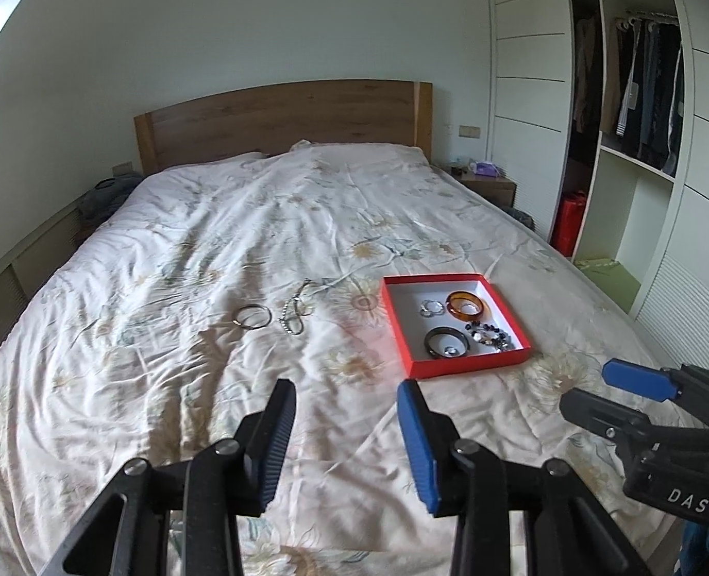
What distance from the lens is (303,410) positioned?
15.41 inches

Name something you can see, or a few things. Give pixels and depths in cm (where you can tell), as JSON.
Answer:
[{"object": "dark bangle", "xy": [445, 341]}, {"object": "chain", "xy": [295, 313]}, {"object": "beaded bracelet", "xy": [491, 336]}, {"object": "wooden headboard", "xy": [280, 117], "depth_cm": 166.1}, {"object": "floral bedspread", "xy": [249, 246], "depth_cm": 74.4}, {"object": "silver bangle", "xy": [252, 316]}]

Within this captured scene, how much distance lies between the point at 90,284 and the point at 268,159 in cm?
103.8

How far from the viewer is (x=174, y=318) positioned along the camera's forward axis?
535 millimetres

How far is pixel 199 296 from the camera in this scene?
610 mm

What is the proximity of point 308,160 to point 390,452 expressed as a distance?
4.495 ft

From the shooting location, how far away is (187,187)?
131.2cm

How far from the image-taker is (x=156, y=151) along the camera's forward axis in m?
1.581

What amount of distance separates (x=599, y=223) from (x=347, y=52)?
70.34 inches

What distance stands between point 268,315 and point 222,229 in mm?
481

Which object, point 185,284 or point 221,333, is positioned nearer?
point 221,333

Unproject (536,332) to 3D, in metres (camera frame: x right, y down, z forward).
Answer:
(0.328, 0.075, 0.498)

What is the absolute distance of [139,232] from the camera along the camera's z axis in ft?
3.112

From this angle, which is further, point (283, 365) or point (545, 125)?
point (545, 125)

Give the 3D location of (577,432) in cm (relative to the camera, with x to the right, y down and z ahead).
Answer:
(31.5, 19.7, 32.8)

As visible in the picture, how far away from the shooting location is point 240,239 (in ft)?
2.703

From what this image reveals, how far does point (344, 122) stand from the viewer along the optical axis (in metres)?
1.749

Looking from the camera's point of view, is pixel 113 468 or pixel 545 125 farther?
pixel 545 125
